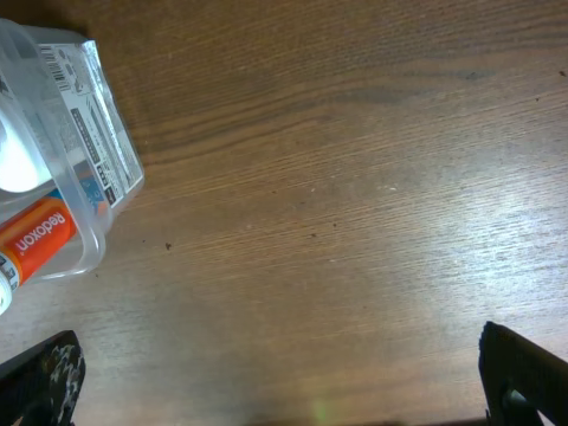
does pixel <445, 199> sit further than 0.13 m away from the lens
yes
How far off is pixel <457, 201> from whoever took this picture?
approx. 0.277 m
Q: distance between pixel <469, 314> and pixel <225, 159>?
approx. 0.232 m
